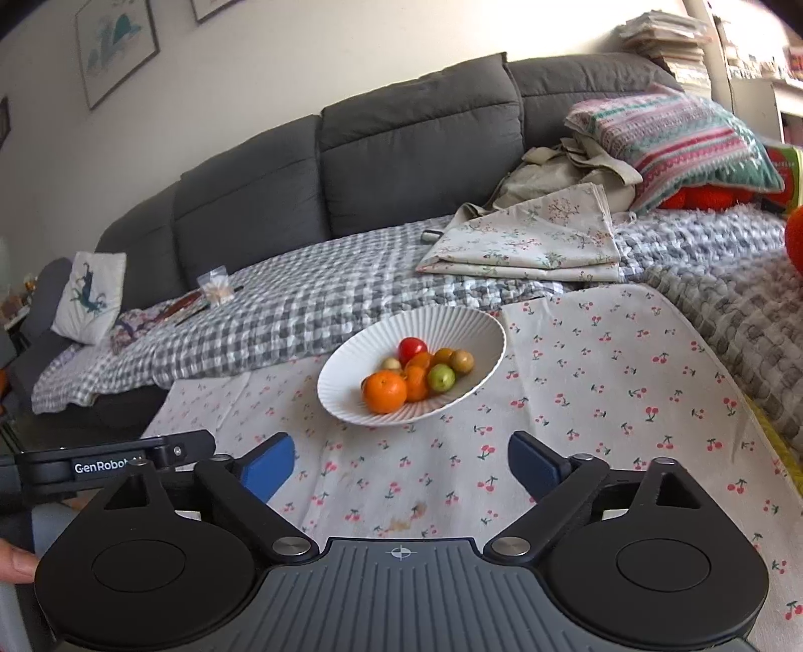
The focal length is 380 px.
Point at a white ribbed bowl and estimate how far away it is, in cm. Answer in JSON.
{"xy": [452, 327], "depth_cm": 47.2}
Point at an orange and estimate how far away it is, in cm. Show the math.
Pixel: (383, 390)
Edges: (364, 398), (405, 385)
Size in pixels = √((405 − 364)² + (398 − 385)²) = 43 px
True size ≈ 4.3 cm
Distance from the camera = focal length × true size / size in pixels = 380 × 4.3 / 43 = 38.0 cm
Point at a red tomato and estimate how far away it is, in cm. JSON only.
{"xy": [411, 347], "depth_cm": 44.7}
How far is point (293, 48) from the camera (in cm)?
99.4
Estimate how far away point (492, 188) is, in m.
0.867
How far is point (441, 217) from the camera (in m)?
0.920
